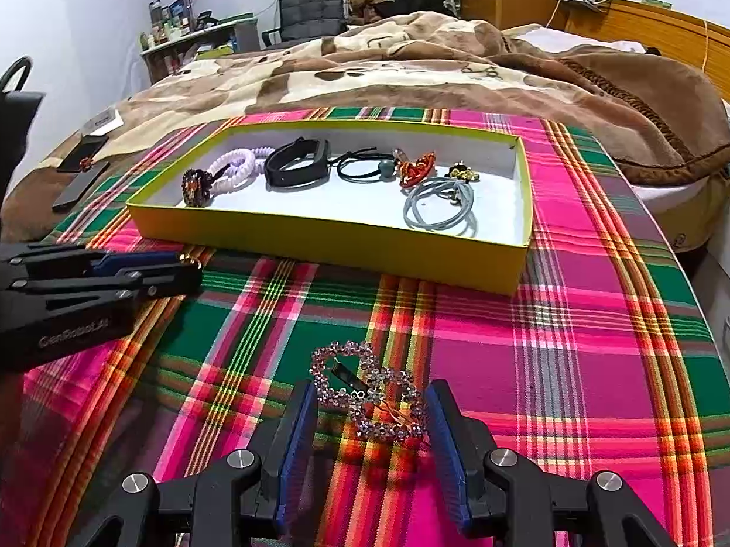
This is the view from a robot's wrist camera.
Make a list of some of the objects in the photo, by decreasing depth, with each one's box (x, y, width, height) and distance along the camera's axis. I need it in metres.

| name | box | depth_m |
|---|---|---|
| white beaded bracelet | [208, 147, 66, 50] | 0.299 |
| black wristband | [264, 137, 66, 50] | 0.262 |
| black cord bracelet | [331, 147, 65, 37] | 0.261 |
| dark beaded bracelet | [181, 165, 47, 42] | 0.251 |
| red hair tie | [395, 150, 41, 38] | 0.249 |
| yellow shallow box | [127, 119, 406, 176] | 0.178 |
| pink beaded bracelet | [310, 340, 114, 103] | 0.121 |

